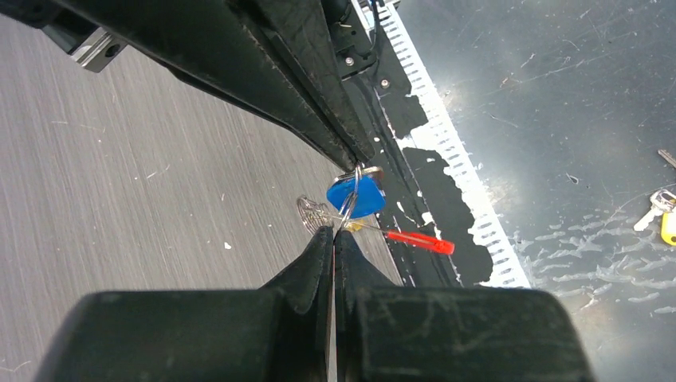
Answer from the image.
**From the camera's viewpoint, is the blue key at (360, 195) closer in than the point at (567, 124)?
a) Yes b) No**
a

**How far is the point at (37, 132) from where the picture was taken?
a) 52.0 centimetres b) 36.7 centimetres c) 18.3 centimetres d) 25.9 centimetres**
a

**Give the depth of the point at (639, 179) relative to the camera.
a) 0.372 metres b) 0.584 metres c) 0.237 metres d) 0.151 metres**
a

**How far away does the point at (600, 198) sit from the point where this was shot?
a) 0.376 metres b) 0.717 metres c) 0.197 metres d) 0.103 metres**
a

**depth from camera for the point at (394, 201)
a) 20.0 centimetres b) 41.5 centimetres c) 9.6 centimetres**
b

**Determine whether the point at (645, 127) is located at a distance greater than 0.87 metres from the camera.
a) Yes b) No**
b

